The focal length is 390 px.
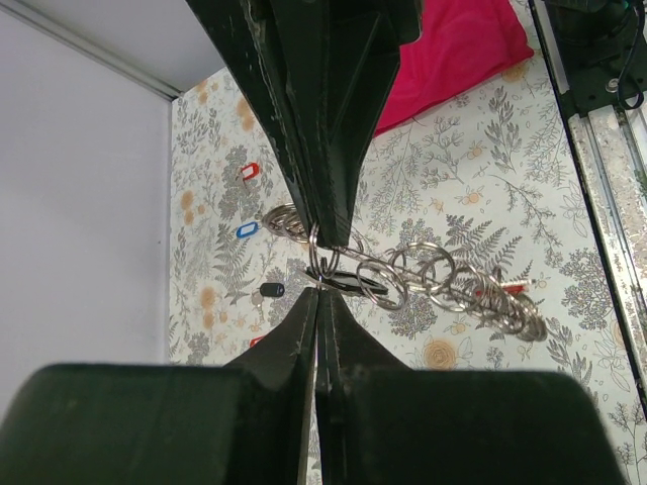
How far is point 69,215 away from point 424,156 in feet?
1.985

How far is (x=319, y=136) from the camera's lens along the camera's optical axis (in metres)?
0.117

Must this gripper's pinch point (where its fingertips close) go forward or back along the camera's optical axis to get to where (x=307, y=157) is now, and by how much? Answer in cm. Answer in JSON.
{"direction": "back", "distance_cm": 2.9}

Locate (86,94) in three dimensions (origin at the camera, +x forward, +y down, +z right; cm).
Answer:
(75.8, -29.9, -46.7)

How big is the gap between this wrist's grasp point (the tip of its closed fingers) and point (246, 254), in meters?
0.540

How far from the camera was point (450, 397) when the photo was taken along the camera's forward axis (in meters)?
0.032

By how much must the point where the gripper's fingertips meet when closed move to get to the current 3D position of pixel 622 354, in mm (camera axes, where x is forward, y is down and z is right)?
(219, 83, 285)

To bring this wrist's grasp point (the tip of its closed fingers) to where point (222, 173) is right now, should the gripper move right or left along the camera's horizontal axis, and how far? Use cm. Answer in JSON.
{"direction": "left", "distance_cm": 19.2}

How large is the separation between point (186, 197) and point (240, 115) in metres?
0.199

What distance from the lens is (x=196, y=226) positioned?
30.04 inches

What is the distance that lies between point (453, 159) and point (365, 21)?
0.396 meters

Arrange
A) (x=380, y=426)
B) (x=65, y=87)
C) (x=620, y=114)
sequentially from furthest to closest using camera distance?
(x=65, y=87), (x=620, y=114), (x=380, y=426)

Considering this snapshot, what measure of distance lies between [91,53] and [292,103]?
34.42 inches

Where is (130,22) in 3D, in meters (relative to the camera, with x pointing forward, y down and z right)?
(0.741, -0.430, -0.372)

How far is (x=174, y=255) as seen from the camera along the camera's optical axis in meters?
0.788

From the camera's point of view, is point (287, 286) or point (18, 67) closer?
point (287, 286)

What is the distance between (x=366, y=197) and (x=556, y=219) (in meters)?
0.239

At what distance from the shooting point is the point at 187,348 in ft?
2.355

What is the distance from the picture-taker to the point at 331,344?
0.296 feet

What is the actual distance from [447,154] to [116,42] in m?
0.703

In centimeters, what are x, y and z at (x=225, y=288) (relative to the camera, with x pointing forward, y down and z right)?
(68.7, 7.1, -17.5)

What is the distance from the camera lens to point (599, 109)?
41.3 centimetres

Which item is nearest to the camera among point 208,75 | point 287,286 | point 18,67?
point 287,286

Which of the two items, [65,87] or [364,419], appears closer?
[364,419]

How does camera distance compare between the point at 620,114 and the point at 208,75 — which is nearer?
the point at 620,114

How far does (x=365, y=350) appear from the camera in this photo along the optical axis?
0.086 m

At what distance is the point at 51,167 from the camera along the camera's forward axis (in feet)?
2.206
